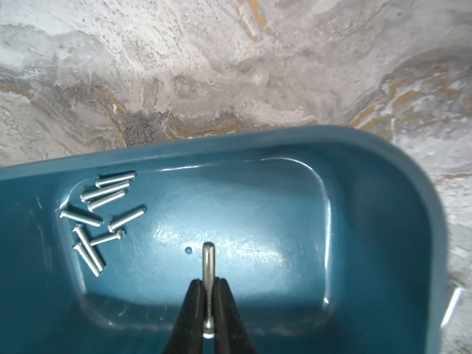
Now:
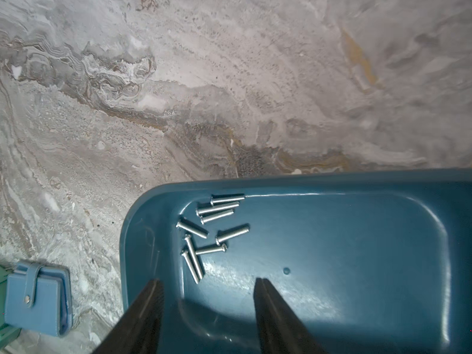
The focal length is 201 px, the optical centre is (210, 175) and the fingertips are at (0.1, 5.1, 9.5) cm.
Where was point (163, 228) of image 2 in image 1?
[45, 220]
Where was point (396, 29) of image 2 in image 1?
out of view
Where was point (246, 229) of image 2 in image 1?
[141, 211]
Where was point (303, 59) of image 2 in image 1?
out of view
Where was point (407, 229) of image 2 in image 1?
[296, 193]
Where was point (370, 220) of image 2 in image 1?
[264, 188]
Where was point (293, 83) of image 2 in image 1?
[176, 28]
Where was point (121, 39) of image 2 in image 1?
out of view
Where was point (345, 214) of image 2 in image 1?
[240, 184]
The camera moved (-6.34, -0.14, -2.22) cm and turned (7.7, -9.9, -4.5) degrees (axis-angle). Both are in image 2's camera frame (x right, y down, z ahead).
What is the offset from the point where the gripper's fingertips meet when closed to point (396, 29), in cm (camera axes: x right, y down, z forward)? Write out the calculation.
In image 1: out of view, so can't triangulate
Estimated depth ~ 14.8 cm
Right of the camera ~ 13.8 cm
Down from the camera ~ -10.1 cm
Offset = (right, down, depth) - fingertips = (13.8, -10.1, 14.8) - (0.1, 5.1, 9.5) = (13.7, -15.2, 5.3) cm
Is that point where the fingertips would close? no
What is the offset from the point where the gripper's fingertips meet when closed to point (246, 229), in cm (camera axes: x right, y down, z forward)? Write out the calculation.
In image 1: (141, 211)
Lens distortion: small
With the camera's turn undone = (141, 211) rotated by (-7.7, 9.9, 4.5) degrees = (173, 233)
Disparity in x = 173 - 246 = -73 px
Pixels from centre = 173 - 210 = -37 px
Depth = (focal length * move right - pixels from centre * move ahead) / disparity = (201 * (-6.34) - (-37) * (-2.22)) / (-73) = (-1274.34 - 82.14) / (-73) = -1356.48 / (-73) = 18.6 cm
Right of the camera ~ 3.3 cm
Down from the camera ~ 4.7 cm
Offset = (right, down, depth) - fingertips = (3.3, 4.7, 18.6) - (0.1, 5.1, 9.5) = (3.2, -0.4, 9.1) cm
Is that point where the fingertips would close? no
